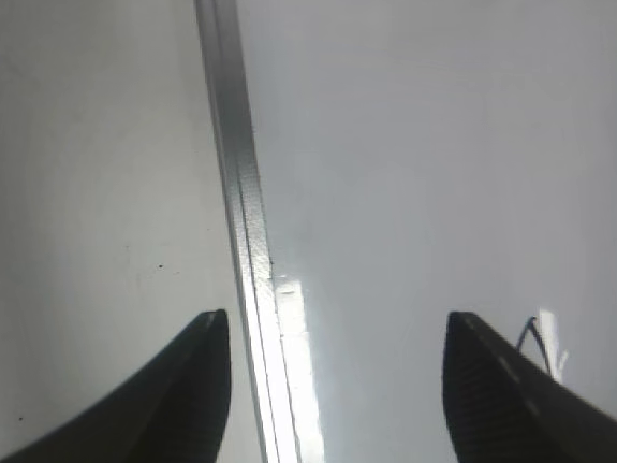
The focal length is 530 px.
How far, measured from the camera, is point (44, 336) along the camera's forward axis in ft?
0.873

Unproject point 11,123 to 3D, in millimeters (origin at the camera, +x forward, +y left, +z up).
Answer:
(248, 137, 50)

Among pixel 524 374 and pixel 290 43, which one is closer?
pixel 524 374

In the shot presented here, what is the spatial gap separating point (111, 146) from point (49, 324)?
9.3cm

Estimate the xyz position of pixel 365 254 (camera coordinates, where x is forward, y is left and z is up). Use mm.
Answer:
(293, -32, -13)

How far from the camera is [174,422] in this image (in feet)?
0.275

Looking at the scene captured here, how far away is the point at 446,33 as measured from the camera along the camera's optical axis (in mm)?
285

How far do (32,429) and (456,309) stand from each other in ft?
0.765

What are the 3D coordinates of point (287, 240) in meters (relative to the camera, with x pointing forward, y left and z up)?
(0.282, 0.011, -0.005)

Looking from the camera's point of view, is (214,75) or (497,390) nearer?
(497,390)

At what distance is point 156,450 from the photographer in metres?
0.076

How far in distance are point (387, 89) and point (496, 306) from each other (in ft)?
0.473

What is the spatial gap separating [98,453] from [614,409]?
368 millimetres

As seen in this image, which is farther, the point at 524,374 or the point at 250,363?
the point at 250,363

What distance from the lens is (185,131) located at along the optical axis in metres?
0.265

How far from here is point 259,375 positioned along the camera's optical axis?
11.34 inches

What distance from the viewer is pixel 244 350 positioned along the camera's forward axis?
29.0 centimetres

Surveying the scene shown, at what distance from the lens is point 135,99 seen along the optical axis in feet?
0.846

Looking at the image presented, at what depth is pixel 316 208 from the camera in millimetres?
283

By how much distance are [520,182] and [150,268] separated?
8.43 inches
